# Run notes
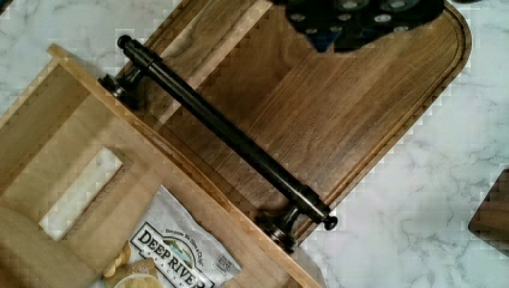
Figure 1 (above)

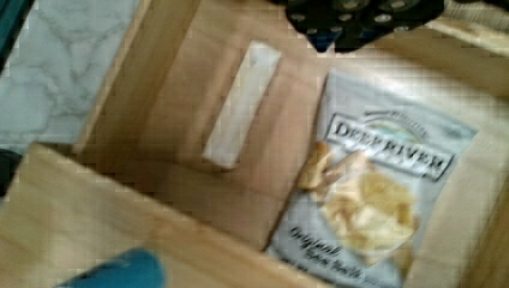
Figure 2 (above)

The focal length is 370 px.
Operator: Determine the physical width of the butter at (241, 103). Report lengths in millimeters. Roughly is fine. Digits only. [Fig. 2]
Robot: 29
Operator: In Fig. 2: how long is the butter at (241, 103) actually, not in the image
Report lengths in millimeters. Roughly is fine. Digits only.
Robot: 118
